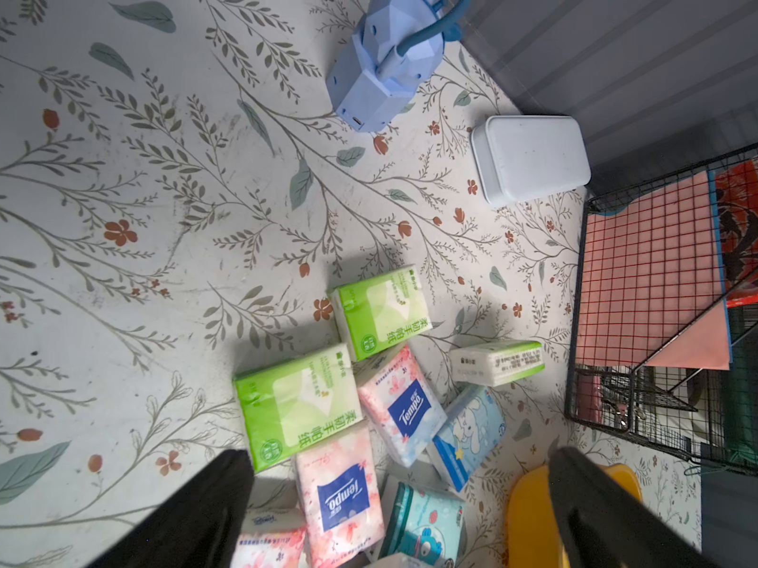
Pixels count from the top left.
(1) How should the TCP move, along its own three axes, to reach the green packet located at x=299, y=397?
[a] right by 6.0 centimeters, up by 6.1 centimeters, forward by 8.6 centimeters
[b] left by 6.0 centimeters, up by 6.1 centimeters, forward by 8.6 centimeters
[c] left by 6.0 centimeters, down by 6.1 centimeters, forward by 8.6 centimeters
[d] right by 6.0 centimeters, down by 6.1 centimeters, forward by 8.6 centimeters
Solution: [c]
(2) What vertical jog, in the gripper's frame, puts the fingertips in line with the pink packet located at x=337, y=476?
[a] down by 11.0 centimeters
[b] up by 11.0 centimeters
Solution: [a]
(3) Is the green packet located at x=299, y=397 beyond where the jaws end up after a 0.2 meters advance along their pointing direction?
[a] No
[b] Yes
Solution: [a]
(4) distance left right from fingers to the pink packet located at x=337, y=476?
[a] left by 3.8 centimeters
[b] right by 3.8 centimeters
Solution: [a]
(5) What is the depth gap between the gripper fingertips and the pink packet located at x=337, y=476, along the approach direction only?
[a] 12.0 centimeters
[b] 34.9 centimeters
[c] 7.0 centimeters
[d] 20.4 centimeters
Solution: [c]
